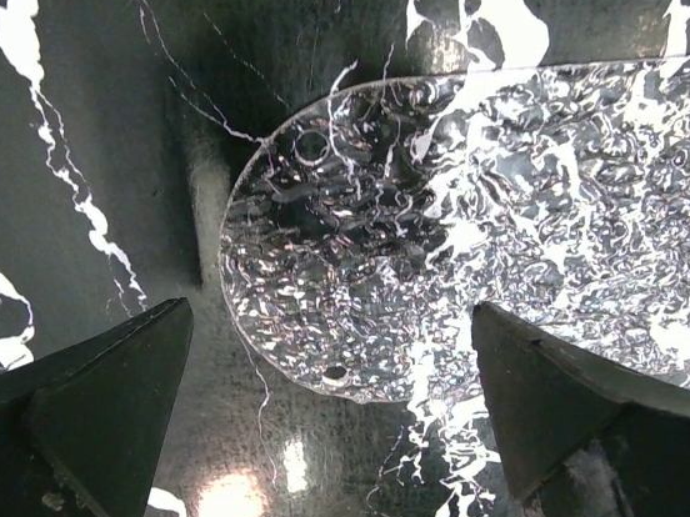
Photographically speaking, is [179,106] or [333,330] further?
[333,330]

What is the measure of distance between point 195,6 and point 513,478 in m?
0.14

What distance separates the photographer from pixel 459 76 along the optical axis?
0.14 meters

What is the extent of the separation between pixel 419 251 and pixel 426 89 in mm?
51

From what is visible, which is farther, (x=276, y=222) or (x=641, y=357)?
(x=641, y=357)

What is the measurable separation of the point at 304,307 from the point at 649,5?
0.13m

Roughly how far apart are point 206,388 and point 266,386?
2.2 cm

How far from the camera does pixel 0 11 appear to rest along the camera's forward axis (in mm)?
118

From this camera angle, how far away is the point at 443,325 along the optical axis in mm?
176

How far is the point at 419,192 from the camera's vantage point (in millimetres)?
151

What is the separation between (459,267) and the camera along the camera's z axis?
16.5 centimetres

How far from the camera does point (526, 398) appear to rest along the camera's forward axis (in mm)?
109

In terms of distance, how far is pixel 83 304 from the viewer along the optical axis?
16.0cm

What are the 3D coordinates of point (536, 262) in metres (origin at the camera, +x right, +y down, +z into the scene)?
(0.065, 0.001, 0.167)

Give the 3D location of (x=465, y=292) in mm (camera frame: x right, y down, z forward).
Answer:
(42, 12, 170)

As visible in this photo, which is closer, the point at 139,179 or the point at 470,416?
the point at 139,179

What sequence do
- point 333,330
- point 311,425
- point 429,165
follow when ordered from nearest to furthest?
point 429,165 → point 333,330 → point 311,425

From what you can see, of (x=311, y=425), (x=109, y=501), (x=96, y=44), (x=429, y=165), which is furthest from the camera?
(x=311, y=425)

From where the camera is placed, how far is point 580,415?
0.281 ft

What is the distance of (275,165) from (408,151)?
0.04m

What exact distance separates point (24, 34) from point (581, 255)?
0.585ft

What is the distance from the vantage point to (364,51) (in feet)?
0.43

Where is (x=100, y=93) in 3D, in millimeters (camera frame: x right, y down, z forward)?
(-66, -45, 129)
